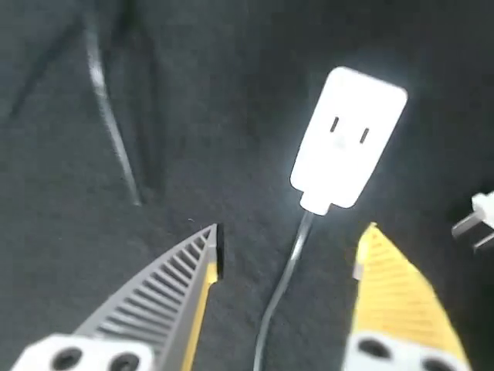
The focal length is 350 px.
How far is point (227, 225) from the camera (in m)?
0.174
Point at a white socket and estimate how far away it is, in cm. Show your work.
Position in the image: (347, 139)
Edge pixels: (317, 213), (371, 77)
Span in the image = sqrt((371 - 317)^2 + (213 - 77)^2) = 146 px
Real span ≈ 6.0 cm
Depth = focal length * real span / span in the image = 350 * 6.0 / 146 = 14.4 cm
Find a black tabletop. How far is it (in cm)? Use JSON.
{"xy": [154, 93], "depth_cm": 16.2}
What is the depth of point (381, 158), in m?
0.155
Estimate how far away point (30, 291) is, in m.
0.206
